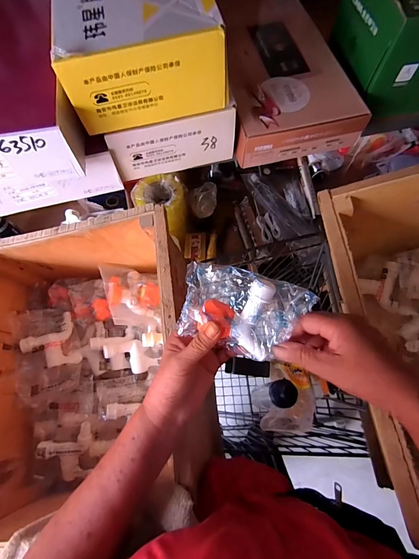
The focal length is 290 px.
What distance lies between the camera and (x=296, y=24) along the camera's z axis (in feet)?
1.639

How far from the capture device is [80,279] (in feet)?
2.010

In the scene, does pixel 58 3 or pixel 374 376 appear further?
pixel 58 3

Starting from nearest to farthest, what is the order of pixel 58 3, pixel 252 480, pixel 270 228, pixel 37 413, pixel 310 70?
pixel 58 3
pixel 252 480
pixel 310 70
pixel 37 413
pixel 270 228

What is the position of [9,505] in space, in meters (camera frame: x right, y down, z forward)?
(-0.307, 0.346, 0.447)

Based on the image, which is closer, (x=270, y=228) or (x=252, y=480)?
(x=252, y=480)

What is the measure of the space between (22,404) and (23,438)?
0.055 meters

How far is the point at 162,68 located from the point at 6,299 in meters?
0.460

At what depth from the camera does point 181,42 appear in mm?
286

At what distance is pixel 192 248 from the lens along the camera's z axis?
2.975 ft

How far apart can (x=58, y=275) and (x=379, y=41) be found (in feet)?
2.195

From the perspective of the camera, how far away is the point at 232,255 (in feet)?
2.973

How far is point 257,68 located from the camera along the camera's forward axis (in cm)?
45.1

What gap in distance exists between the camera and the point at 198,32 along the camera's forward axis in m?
0.283

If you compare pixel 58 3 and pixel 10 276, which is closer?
pixel 58 3

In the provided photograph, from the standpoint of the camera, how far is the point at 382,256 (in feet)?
1.841

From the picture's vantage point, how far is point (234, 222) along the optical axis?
3.211ft

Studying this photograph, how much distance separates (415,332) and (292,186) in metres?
0.650

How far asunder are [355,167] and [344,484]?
4.044 ft

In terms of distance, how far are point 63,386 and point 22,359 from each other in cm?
10.2

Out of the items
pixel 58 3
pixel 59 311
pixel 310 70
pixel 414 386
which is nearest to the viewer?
pixel 414 386

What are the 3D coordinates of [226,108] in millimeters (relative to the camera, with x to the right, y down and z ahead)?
(21, -217, 371)

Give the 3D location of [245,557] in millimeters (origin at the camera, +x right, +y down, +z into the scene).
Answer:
(29, 222, 233)
